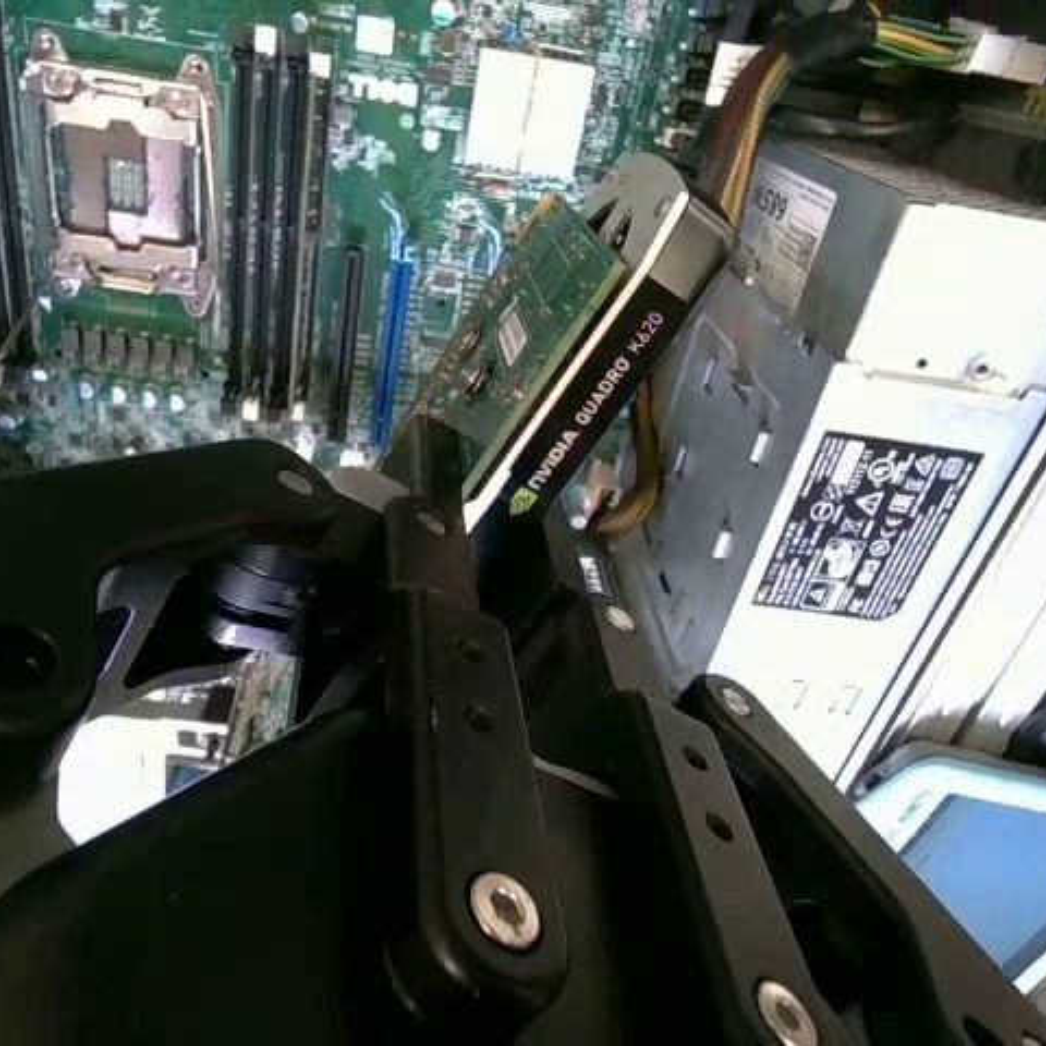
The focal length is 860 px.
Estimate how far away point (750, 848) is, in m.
0.081
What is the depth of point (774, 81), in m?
0.268
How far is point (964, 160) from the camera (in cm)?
27.5
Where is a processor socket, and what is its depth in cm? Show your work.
Position in the image: (127, 147)
Endpoints: (41, 173), (213, 170)
Size in pixels = sqrt((213 - 41)^2 + (173 - 170)^2) = 172 px
Actual size ≈ 7.0 cm
Depth = focal length * actual size / size in pixels = 860 * 7.0 / 172 = 35.0 cm
